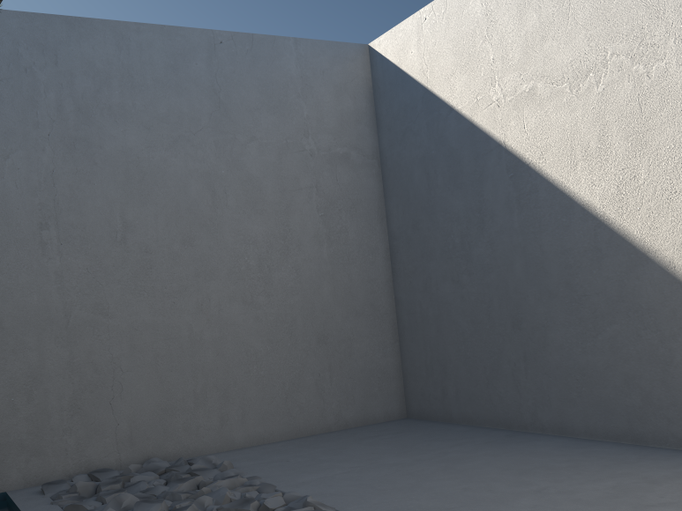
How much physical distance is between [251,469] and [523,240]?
78.8 inches

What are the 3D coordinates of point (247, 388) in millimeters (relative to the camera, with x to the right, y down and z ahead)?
(-607, 862, 5032)

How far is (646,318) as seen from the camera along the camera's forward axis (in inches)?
150

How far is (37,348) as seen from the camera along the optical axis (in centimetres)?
443

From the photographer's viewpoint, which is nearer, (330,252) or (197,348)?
(197,348)

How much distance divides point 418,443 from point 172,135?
2.45 m

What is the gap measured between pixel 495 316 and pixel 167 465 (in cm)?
213

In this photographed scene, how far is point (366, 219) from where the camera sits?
18.5ft

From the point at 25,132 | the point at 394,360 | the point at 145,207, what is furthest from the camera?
the point at 394,360

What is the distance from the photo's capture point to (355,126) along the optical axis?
223 inches

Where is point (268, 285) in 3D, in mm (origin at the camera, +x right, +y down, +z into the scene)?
(-482, 203, 5189)

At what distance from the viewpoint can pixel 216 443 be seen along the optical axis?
16.0ft

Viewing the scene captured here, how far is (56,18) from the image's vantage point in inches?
185

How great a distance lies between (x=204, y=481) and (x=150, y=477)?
1.50ft

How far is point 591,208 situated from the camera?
13.3 feet

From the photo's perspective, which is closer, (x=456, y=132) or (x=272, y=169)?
(x=456, y=132)

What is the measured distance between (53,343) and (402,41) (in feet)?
9.95

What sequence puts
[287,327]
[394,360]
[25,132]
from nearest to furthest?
[25,132]
[287,327]
[394,360]

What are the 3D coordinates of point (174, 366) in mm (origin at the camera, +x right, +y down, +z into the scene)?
(-1035, 687, 4811)

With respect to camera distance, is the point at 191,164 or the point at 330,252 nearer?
the point at 191,164

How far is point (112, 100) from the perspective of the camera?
4814 mm

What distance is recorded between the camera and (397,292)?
5.64m

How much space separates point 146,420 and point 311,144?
2.18m
